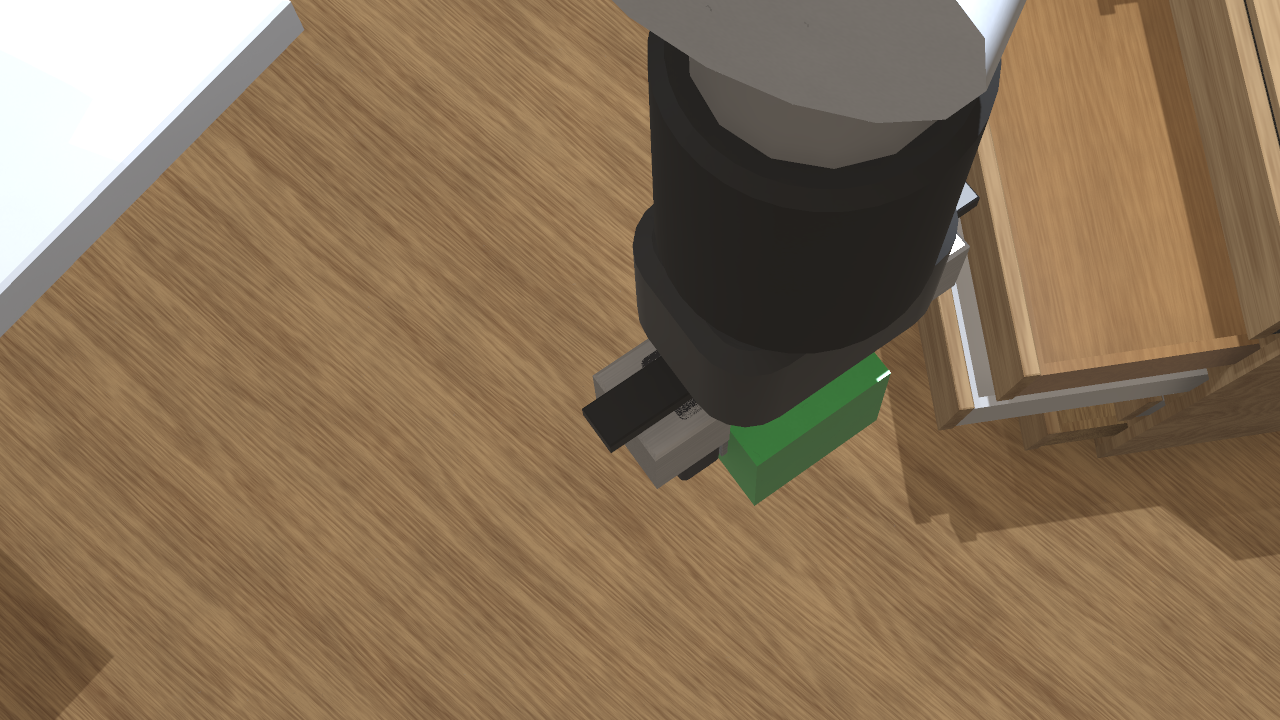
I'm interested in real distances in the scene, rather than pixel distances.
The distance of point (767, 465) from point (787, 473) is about 2.7 cm.
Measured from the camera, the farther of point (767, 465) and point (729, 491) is point (729, 491).
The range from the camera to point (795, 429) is 44.5 cm.
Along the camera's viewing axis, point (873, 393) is 45.7 cm out.
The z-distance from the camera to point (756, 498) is 47.7 cm.
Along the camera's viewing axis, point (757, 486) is 46.4 cm out.
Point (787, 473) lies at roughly 47.5 cm from the camera.
